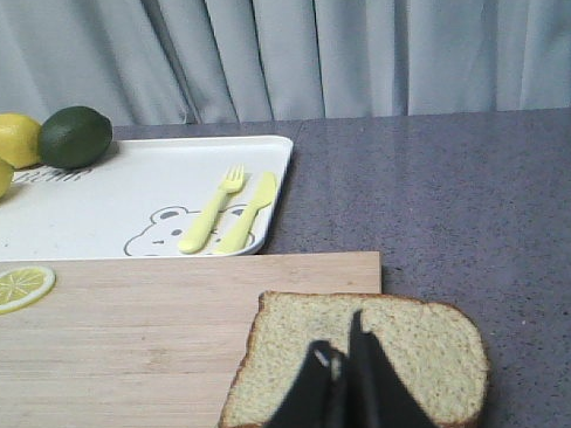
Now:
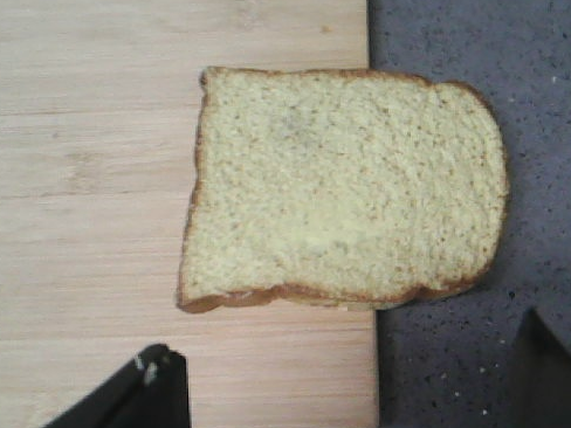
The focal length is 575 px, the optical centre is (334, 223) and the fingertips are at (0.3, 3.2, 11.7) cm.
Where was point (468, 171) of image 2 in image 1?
[456, 353]
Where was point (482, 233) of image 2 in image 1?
[470, 393]
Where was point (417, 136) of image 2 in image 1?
[415, 331]
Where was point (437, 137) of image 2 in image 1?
[430, 332]
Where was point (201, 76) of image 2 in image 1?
[260, 295]
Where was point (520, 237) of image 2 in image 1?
[509, 424]
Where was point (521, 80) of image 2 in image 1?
[498, 323]
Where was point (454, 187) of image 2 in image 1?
[445, 362]
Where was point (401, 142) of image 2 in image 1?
[404, 334]
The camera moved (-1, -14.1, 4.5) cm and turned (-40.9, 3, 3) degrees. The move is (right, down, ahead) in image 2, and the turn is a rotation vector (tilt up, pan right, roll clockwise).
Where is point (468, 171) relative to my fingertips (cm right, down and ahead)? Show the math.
Match in image 1: (456, 353)
Lens distortion: small
Without the rotation = (456, 353) rotated by (40.9, -3, -3) degrees = (430, -91)
Shift in y = -91 - 171 = -262 px
Pixels from centre = -91 - 223 = -314 px
Depth = (focal length * move down - pixels from centre * move ahead) / shift = (575 * (-14.1) - (-314) * 4.5) / (-262) = (-8107.5 - (-1413)) / (-262) = -6694.5 / (-262) = 25.6 cm
Right of the camera = (x - centre x) * depth / focal length = (468 - 334) * 25.6 / 575 = 6.0 cm
Down from the camera = (y - centre y) * depth / focal length = (171 - 223) * 25.6 / 575 = -2.3 cm
From the fingertips = (right, down, depth) - fingertips = (6.0, -2.3, 25.6) - (0.3, 3.2, 11.7) = (5.7, -5.5, 13.9) cm
Would the fingertips close on that exact spot? no
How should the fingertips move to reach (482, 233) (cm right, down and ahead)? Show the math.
Match in image 1: (470, 393)
Lens distortion: small
Without the rotation = (470, 393) rotated by (40.9, -3, -3) degrees = (442, -45)
Shift in y = -45 - 233 = -278 px
Pixels from centre = -45 - 223 = -268 px
Depth = (focal length * move down - pixels from centre * move ahead) / shift = (575 * (-14.1) - (-268) * 4.5) / (-278) = (-8107.5 - (-1206)) / (-278) = -6901.5 / (-278) = 24.8 cm
Right of the camera = (x - centre x) * depth / focal length = (482 - 334) * 24.8 / 575 = 6.4 cm
Down from the camera = (y - centre y) * depth / focal length = (233 - 223) * 24.8 / 575 = 0.4 cm
From the fingertips = (right, down, depth) - fingertips = (6.4, 0.4, 24.8) - (0.3, 3.2, 11.7) = (6.1, -2.8, 13.1) cm
Would the fingertips close on that exact spot? no
